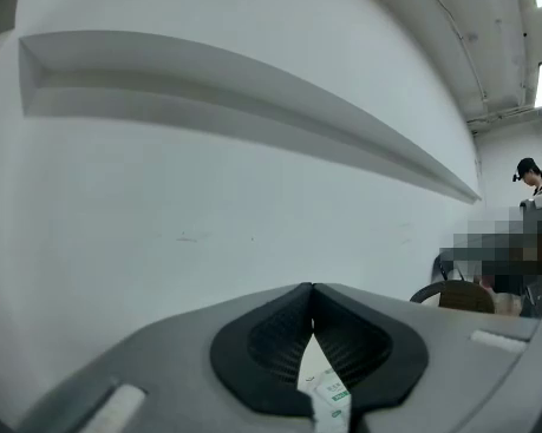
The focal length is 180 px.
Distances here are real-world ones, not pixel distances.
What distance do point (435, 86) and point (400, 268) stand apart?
189.4 cm

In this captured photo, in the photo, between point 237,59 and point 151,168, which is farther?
point 151,168

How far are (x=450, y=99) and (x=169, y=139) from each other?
10.719 ft

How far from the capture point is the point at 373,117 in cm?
53.6

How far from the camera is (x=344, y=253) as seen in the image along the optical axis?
678 millimetres

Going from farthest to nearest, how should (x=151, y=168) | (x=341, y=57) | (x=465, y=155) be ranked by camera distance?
(x=465, y=155), (x=341, y=57), (x=151, y=168)

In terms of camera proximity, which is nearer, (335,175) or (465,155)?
(335,175)

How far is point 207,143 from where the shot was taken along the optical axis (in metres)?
0.488

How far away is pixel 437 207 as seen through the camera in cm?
114.4

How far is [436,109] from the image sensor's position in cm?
93.8

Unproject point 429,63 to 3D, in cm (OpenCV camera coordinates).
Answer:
(176.0, -181.9, 110.0)

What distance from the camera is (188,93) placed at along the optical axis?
0.457m

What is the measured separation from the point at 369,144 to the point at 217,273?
0.859 meters

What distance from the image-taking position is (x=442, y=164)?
0.881 metres

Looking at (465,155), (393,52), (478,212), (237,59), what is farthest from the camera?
(478,212)

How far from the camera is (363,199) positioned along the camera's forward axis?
726 mm

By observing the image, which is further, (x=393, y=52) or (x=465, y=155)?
(x=465, y=155)

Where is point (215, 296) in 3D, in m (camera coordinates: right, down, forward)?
(-0.162, 0.227, 0.498)

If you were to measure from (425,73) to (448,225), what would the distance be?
1.591m

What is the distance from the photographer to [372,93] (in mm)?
538

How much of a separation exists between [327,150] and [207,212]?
0.495 meters

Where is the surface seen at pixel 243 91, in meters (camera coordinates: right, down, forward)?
(-0.103, -0.393, 0.498)

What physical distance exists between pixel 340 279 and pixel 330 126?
639mm
